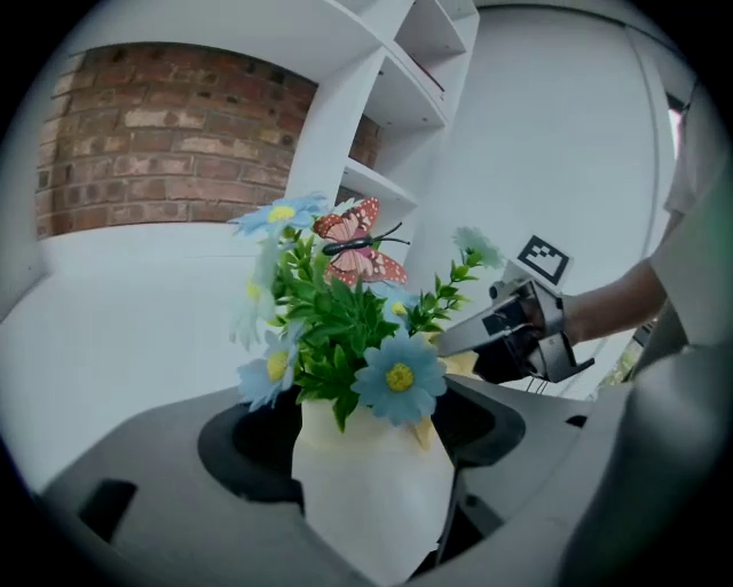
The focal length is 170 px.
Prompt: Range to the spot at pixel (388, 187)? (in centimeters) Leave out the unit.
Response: 33

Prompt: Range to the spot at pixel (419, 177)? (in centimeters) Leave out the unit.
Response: 42

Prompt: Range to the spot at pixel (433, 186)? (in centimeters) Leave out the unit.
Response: 41

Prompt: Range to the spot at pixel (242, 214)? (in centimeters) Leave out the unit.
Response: 41

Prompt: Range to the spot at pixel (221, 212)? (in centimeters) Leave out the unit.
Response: 36

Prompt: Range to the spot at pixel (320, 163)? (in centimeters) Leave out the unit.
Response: 28

